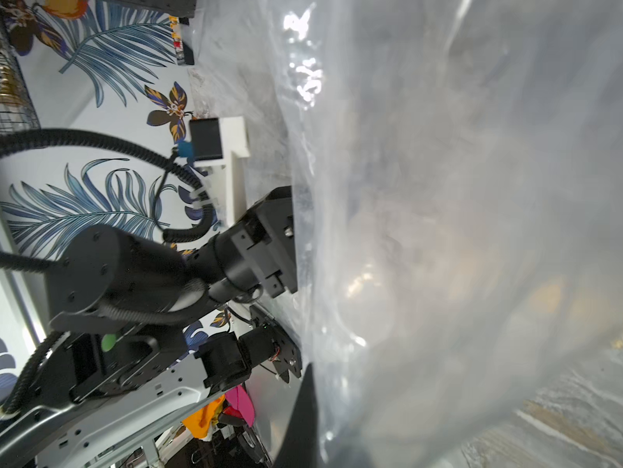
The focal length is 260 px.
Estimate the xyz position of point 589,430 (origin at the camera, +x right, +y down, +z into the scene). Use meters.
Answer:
(0.175, 0.115, 0.153)

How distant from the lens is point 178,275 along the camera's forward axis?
0.230m

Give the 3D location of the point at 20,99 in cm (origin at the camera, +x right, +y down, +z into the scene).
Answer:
(-54.6, -23.6, 53.1)

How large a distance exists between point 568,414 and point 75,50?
88.3 cm

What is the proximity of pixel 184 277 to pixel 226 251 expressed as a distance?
0.042 meters

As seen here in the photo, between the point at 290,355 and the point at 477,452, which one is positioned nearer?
the point at 477,452

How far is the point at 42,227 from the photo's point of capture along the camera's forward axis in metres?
0.571

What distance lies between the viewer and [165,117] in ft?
2.158

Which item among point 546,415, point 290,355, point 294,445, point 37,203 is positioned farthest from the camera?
point 37,203

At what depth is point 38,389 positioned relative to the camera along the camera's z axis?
25.3 cm

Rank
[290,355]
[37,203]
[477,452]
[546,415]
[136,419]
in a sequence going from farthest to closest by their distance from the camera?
[37,203], [290,355], [136,419], [477,452], [546,415]

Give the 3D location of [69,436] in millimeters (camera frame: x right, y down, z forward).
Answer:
(-292, 229, 339)

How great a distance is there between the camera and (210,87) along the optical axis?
51.0cm

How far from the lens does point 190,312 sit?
241mm

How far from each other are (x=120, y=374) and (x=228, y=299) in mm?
111

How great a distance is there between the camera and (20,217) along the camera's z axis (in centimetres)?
55.6

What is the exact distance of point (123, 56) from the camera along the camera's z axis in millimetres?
599

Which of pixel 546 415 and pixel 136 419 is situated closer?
pixel 546 415

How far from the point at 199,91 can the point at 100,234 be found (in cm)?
46.8

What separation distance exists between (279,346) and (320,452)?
1.600 ft

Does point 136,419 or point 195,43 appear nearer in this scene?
point 136,419

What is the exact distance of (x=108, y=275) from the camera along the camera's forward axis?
7.33 inches

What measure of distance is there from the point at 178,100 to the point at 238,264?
0.606m
